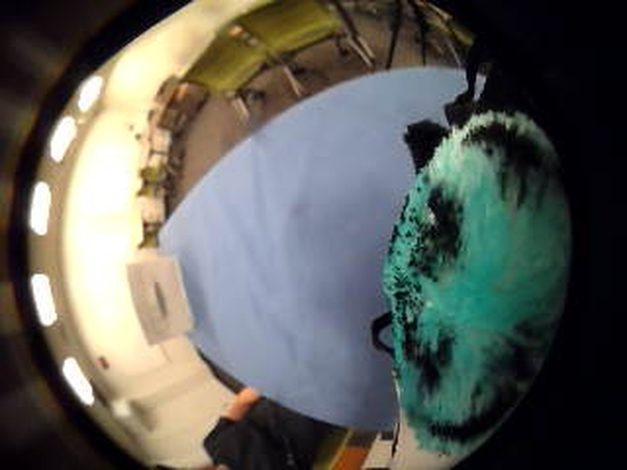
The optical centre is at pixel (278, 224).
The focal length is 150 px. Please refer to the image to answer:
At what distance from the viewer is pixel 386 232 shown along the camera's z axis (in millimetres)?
100

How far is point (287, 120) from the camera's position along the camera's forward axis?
14.6cm

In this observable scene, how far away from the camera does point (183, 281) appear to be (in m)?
0.334

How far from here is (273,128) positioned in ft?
0.518

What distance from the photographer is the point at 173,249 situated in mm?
373
